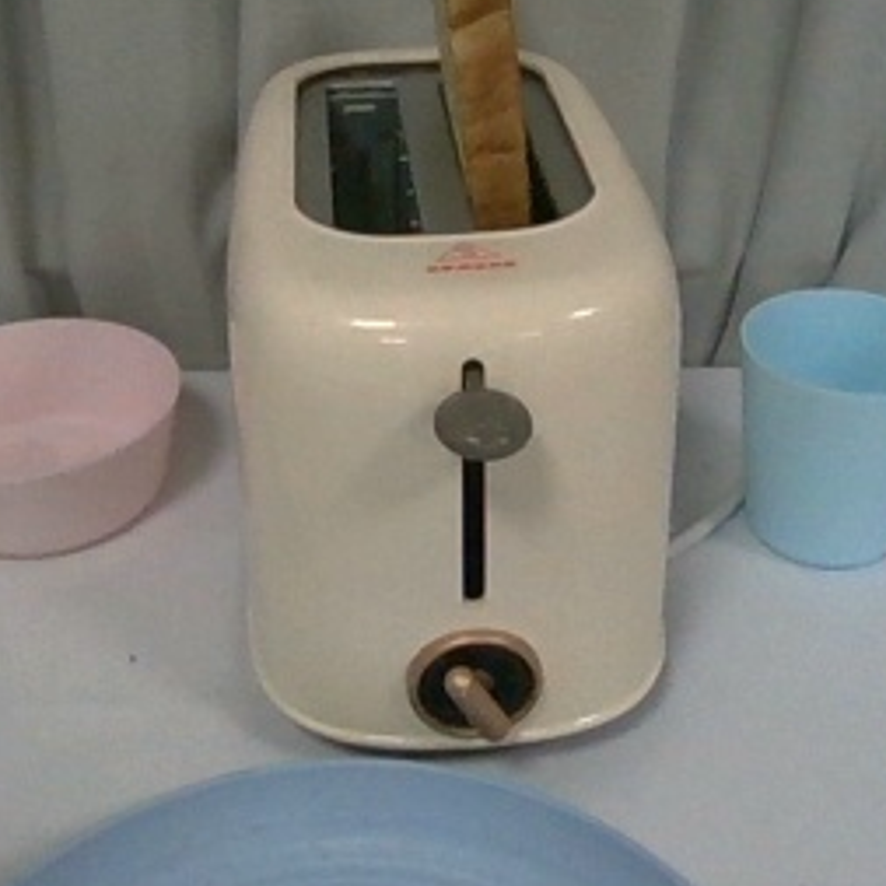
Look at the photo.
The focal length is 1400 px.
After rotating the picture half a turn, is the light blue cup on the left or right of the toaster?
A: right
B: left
B
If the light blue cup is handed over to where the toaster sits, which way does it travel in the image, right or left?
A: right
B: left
B
